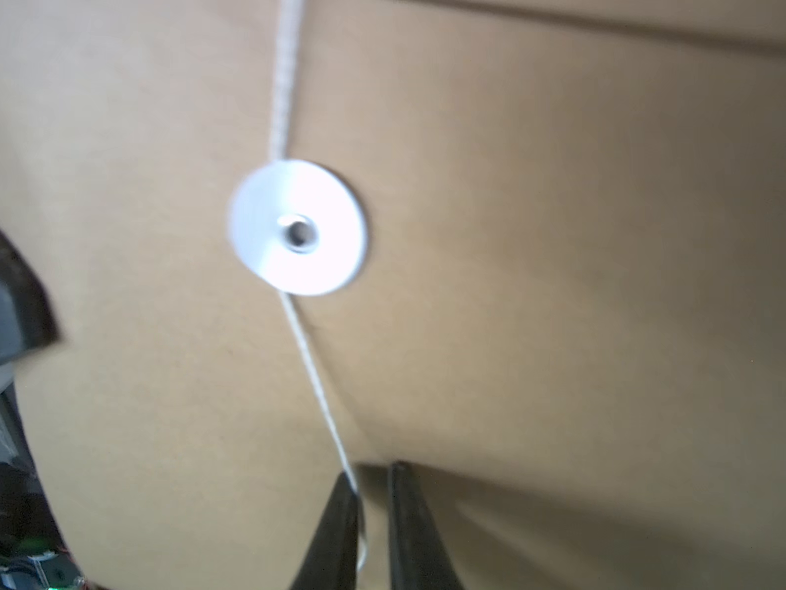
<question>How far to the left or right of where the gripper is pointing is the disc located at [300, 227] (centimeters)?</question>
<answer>1.6 cm left</answer>
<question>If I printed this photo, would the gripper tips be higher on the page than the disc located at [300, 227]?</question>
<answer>no</answer>
